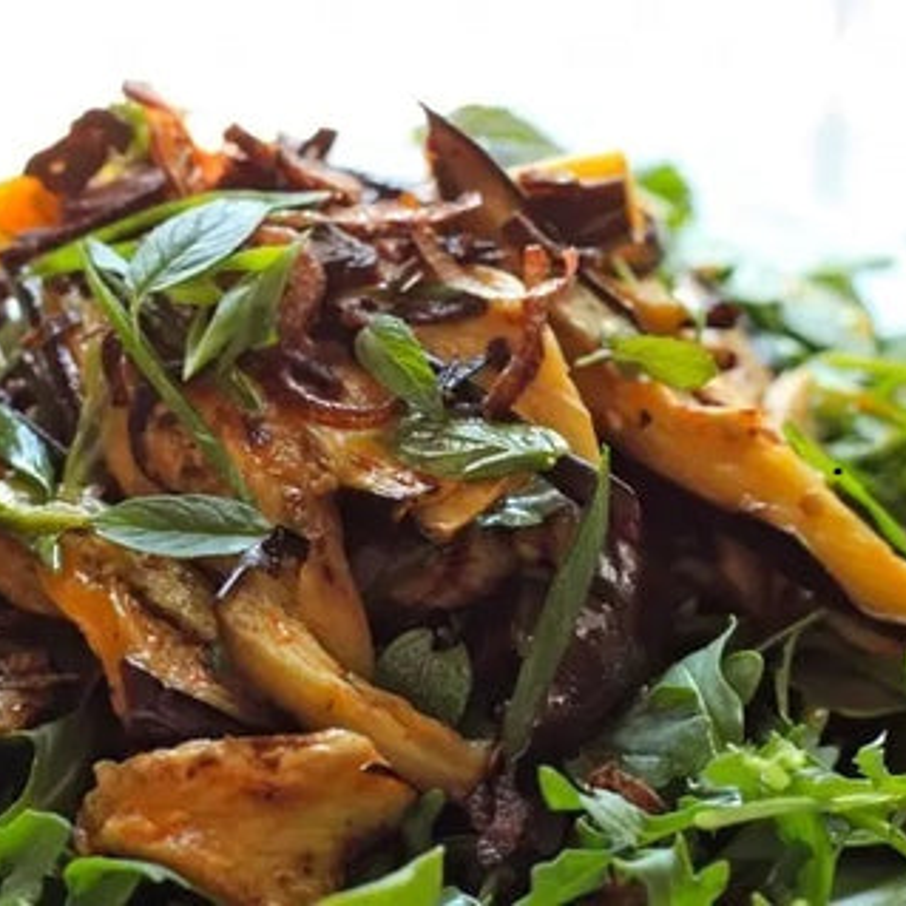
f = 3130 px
how long the green leaf located at (558,617) is? I need it in inches. Answer in a sentence. -> My estimate is 1.6 inches.
